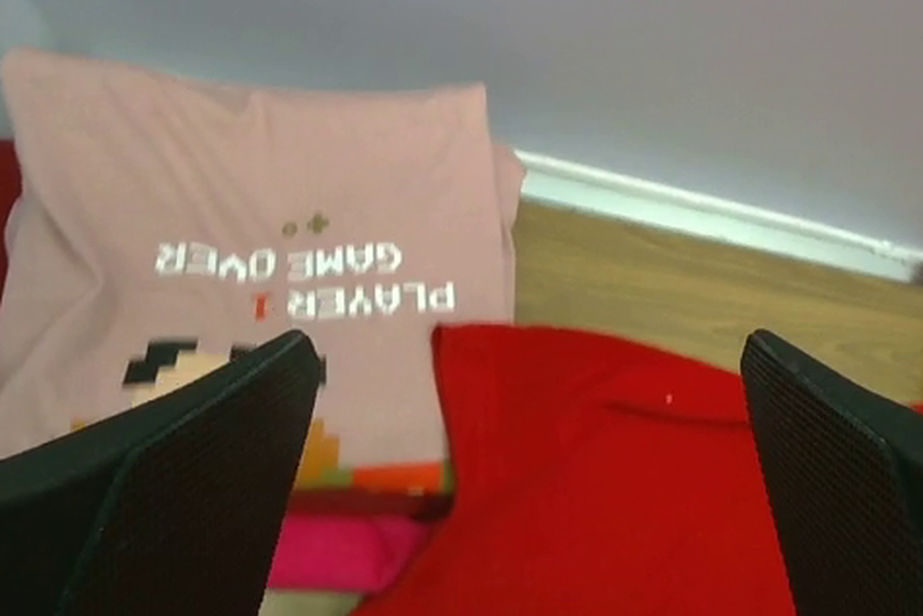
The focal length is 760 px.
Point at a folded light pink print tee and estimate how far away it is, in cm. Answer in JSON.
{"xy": [239, 236], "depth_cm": 35.6}
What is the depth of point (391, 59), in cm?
48.5
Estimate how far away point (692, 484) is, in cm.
47.4
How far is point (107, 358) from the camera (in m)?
0.315
